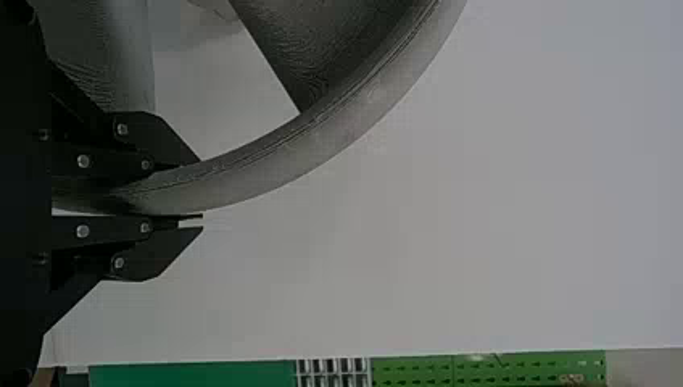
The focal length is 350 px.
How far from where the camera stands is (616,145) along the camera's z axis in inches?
10.08

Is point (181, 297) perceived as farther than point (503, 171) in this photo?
Yes

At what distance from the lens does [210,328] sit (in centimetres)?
28.8

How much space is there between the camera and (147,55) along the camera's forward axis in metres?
0.153

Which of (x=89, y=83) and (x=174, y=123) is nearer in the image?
(x=89, y=83)

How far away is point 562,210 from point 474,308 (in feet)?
0.331

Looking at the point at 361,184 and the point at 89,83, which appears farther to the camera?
the point at 361,184

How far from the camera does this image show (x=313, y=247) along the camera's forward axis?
27.7cm

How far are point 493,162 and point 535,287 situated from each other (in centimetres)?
10.3

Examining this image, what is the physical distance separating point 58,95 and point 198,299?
0.748 ft

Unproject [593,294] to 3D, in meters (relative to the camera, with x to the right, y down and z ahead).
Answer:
(0.193, 0.075, 0.265)

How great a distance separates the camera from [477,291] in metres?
0.271

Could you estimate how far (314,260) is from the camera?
278 millimetres

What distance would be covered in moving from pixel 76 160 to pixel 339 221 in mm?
196

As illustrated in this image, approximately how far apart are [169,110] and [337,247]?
17.3 cm

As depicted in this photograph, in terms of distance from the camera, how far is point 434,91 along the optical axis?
261 mm

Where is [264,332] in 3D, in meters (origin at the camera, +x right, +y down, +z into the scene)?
(-0.064, 0.112, 0.284)

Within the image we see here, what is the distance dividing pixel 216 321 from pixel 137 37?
222 mm

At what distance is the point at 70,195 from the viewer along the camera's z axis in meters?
0.111

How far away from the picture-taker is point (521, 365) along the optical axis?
3.366 ft

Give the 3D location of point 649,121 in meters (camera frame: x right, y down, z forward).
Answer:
(0.226, -0.055, 0.253)
